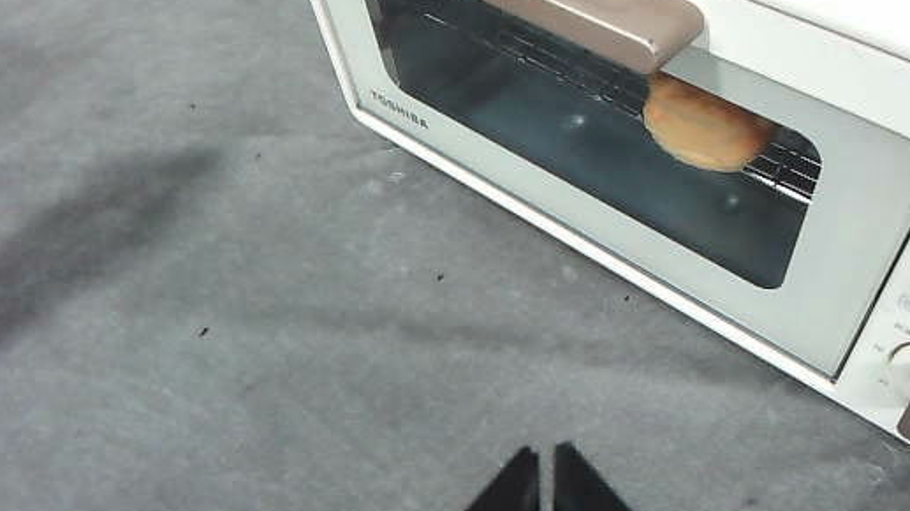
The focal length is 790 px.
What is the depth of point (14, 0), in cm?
58.3
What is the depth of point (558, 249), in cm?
42.8
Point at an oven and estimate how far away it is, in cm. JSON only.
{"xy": [752, 161], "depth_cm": 31.6}
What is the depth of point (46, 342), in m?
0.41
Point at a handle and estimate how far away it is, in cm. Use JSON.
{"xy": [636, 27], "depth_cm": 23.0}
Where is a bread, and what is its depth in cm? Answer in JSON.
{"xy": [701, 129], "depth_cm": 31.4}
